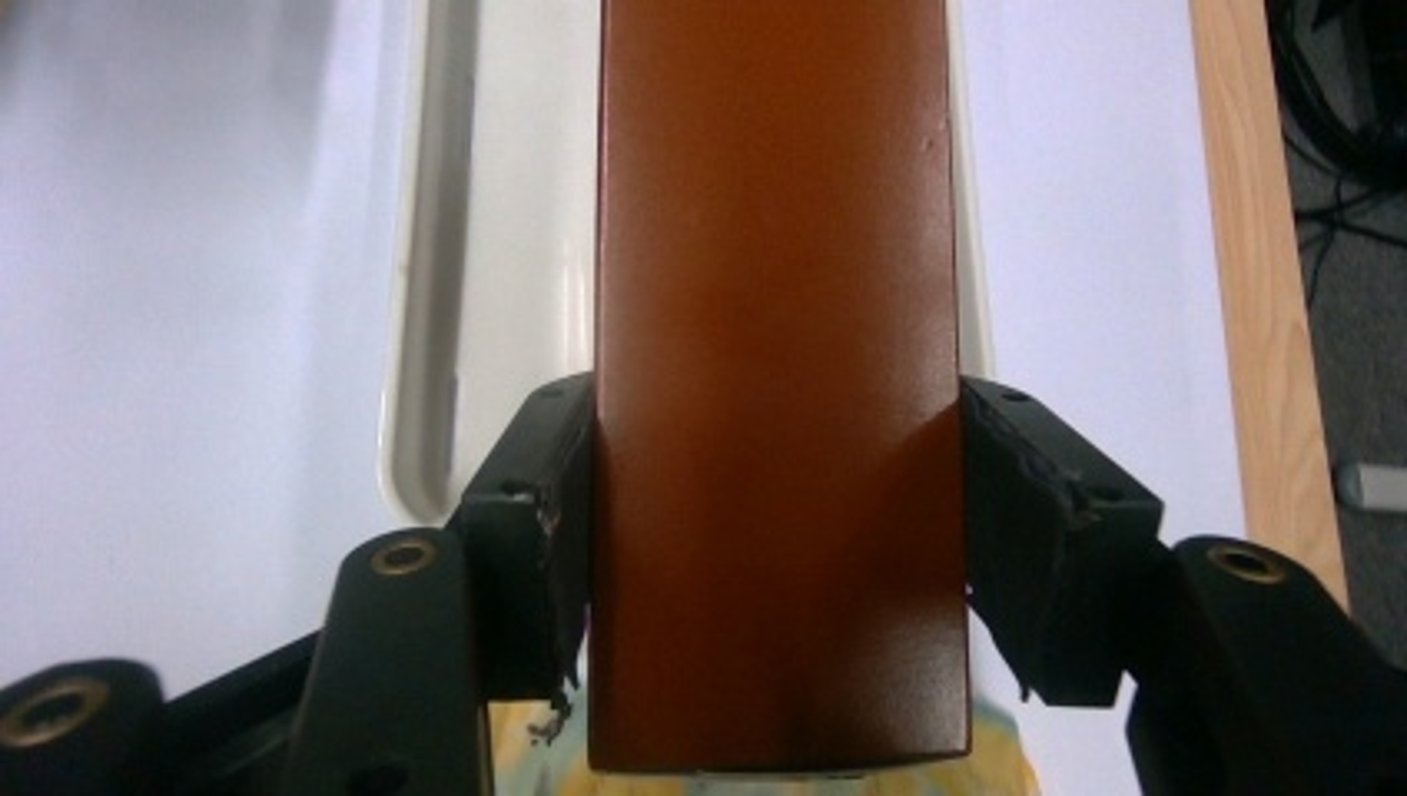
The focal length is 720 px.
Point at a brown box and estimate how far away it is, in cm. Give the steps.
Location: (778, 379)
Endpoints: (598, 386), (957, 386)
Size in pixels = 957 - 598 = 359 px
True size: about 4.4 cm
Distance from the camera = focal length * true size / size in pixels = 720 * 4.4 / 359 = 8.8 cm
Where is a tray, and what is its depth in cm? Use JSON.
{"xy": [436, 296], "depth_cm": 25.1}
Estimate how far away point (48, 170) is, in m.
0.237
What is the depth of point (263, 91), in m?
0.256
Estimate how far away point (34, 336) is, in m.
0.228
